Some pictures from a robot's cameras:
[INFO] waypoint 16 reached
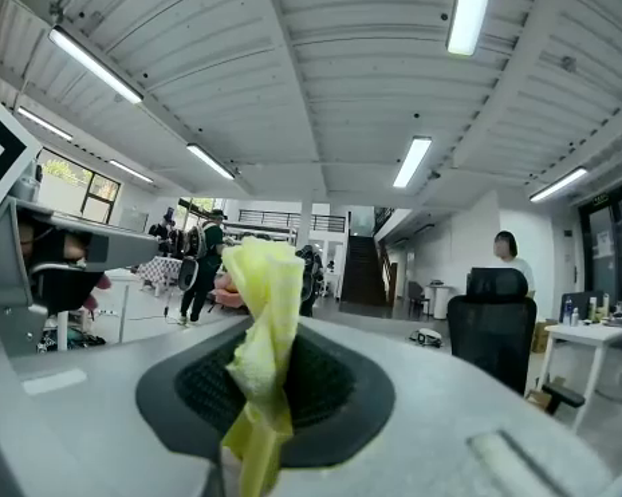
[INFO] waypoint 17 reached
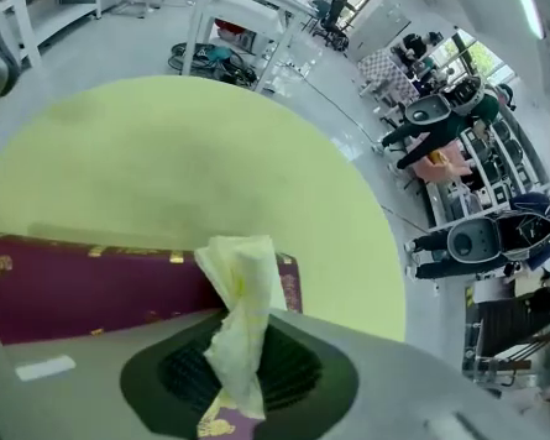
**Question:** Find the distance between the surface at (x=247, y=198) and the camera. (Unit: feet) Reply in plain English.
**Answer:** Close to 0.6 ft.

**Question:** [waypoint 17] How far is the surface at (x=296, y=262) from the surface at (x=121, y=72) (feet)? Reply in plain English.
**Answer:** Close to 5.5 ft.

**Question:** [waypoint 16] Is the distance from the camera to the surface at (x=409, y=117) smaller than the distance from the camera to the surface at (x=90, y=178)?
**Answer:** Yes.

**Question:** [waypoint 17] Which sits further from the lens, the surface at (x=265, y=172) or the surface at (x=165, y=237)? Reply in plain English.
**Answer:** The surface at (x=265, y=172).

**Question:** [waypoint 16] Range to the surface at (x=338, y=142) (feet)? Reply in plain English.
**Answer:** I'd say 8.6 ft.

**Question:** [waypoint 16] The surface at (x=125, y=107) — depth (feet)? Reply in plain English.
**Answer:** Looks like 5.4 ft.

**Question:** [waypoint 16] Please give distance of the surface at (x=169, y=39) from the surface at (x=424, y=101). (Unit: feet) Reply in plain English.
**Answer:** Around 8.5 ft.

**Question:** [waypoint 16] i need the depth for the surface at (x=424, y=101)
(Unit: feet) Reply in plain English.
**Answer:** Looks like 5.5 ft.

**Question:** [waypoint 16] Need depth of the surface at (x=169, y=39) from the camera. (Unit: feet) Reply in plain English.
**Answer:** The camera is 3.1 ft from the surface at (x=169, y=39).

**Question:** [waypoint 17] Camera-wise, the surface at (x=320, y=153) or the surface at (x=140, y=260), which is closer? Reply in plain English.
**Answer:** The surface at (x=140, y=260) is closer to the camera.

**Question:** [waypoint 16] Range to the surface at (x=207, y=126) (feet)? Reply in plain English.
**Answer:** About 7.6 ft.

